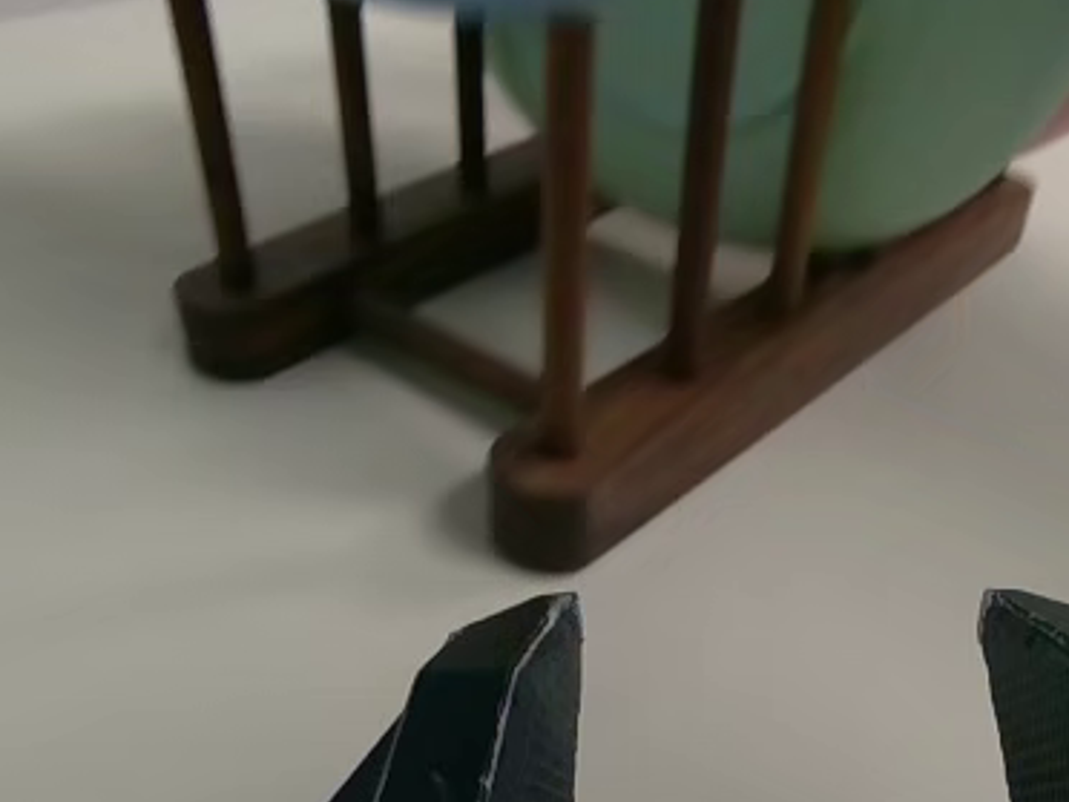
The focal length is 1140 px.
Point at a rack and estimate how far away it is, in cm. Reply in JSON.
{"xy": [599, 455], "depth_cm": 21.4}
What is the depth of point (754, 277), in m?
0.307
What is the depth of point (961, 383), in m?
0.282
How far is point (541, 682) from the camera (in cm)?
8.6
